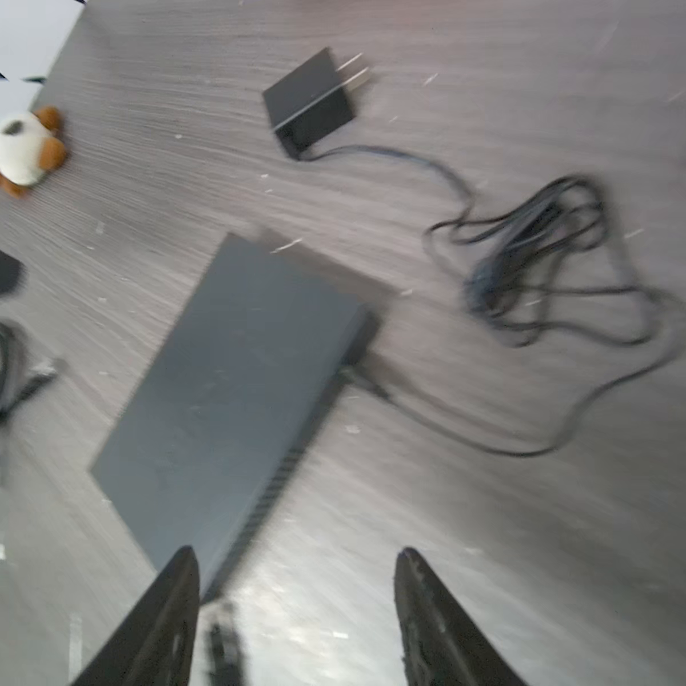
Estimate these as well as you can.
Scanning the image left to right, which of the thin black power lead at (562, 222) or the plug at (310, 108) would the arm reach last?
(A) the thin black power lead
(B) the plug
A
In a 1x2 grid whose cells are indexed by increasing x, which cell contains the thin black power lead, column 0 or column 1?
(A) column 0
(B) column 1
B
